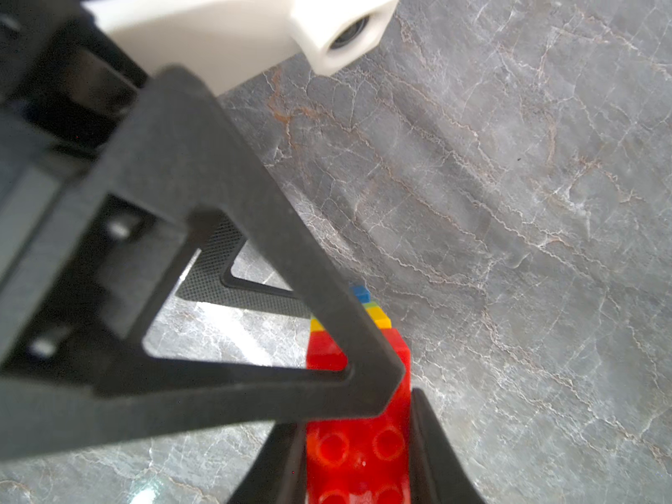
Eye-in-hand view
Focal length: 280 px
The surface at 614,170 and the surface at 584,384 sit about 5.0 in from each other.
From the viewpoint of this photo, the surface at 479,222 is 6.6 in away.
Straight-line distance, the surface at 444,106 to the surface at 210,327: 7.4 in.
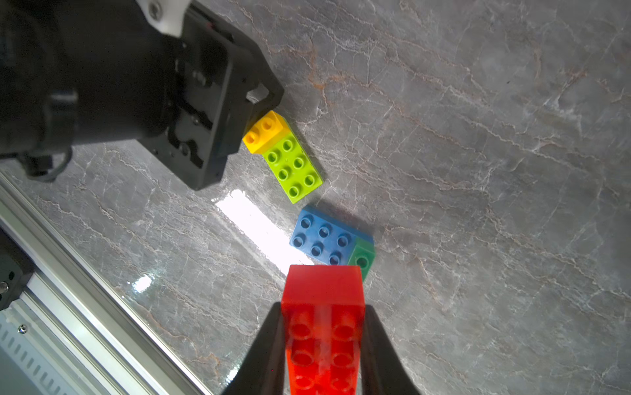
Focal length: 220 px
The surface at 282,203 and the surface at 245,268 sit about 2.8 in from each other.
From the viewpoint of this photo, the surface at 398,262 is 7.5 in away.
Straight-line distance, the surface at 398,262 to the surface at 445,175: 3.0 in.
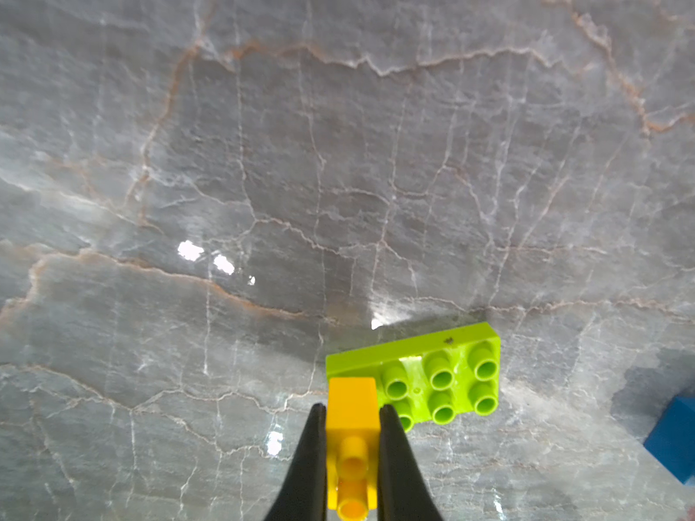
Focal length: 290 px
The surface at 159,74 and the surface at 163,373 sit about 3.6 in from each other.
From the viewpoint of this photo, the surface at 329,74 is 3.1 in away.
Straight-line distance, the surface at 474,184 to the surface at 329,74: 2.1 in.
